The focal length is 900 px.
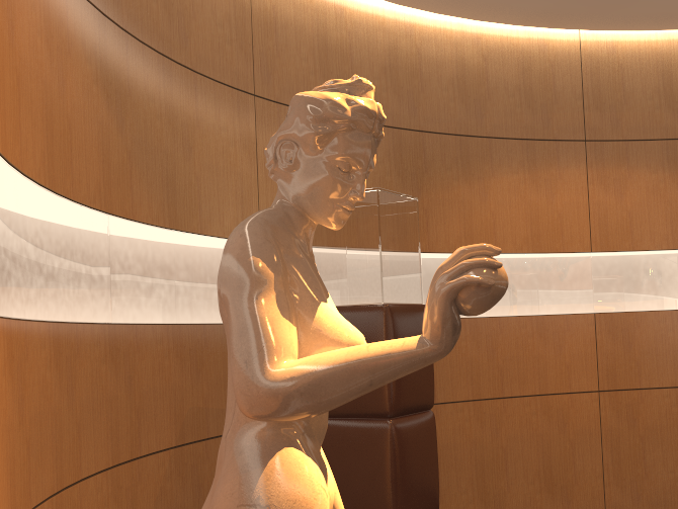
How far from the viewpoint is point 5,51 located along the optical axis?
234 centimetres

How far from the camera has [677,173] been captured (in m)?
6.08

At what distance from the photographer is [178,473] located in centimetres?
372

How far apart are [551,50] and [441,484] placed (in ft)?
9.59

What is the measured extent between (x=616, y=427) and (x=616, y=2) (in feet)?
8.82

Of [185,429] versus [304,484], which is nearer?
[304,484]

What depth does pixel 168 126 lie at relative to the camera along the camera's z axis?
3867 mm

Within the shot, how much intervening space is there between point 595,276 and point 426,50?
185cm

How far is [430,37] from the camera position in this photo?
5.65 m

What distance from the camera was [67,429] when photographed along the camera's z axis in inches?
110

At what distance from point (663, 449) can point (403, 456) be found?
2864 millimetres

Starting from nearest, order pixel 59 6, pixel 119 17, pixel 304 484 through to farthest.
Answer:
pixel 304 484 < pixel 59 6 < pixel 119 17

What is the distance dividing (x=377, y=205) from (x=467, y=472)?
2307 mm

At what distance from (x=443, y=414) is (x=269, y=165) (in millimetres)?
4021

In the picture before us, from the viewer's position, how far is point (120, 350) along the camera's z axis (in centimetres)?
332

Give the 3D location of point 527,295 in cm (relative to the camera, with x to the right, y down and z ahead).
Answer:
(122, 27, 580)

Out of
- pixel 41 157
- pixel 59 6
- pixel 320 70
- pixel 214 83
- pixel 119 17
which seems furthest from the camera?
pixel 320 70

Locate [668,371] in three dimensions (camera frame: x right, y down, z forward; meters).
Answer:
(2.19, 0.78, 5.96)

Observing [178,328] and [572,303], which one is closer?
[178,328]

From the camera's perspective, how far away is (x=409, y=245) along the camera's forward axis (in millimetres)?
4096

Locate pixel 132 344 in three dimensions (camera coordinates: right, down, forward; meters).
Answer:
(-0.79, 0.34, 3.42)

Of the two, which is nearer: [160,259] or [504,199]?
[160,259]

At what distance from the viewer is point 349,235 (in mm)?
3935
